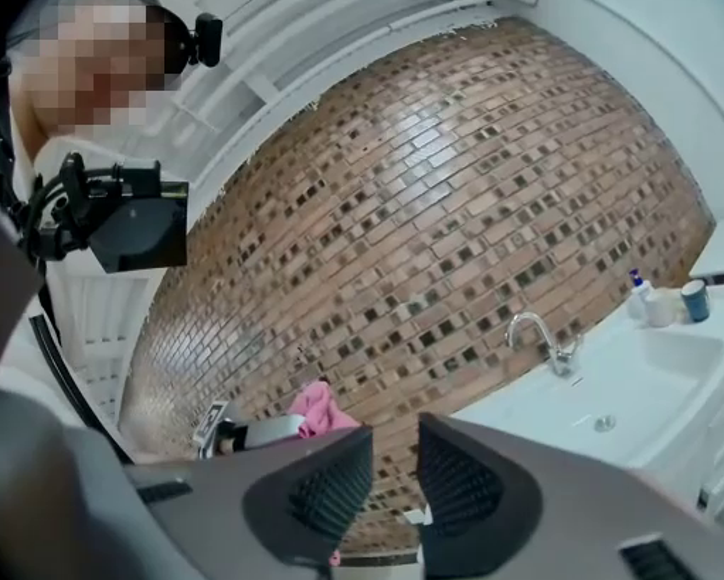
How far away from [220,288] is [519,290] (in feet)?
4.711

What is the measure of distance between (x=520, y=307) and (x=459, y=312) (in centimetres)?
21.6

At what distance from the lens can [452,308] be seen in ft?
2.256

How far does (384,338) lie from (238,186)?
3.900 feet

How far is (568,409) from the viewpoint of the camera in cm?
38.2

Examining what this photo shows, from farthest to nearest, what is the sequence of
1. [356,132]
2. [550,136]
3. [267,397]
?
[267,397], [356,132], [550,136]

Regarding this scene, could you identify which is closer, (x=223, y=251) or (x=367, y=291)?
(x=367, y=291)

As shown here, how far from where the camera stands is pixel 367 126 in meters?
0.866

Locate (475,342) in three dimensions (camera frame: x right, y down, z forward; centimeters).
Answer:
(38.6, 17.7, 65.0)

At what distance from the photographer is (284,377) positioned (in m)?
0.938

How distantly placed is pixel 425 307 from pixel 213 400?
55.96 inches

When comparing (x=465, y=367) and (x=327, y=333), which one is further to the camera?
(x=327, y=333)

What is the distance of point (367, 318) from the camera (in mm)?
800

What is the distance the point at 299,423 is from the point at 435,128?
1.047 m

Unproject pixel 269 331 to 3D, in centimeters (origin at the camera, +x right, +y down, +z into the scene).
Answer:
(-43.7, 18.7, 97.7)

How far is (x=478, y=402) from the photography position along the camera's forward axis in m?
0.626

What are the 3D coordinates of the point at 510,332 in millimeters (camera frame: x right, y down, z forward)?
(441, 122, 534)

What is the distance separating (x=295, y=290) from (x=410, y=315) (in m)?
0.507

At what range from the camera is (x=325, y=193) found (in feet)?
2.988

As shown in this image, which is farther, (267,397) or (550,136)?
(267,397)

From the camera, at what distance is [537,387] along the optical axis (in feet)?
1.662

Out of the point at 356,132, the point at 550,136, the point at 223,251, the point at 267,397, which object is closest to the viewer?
the point at 550,136

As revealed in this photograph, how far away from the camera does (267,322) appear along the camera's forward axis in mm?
986
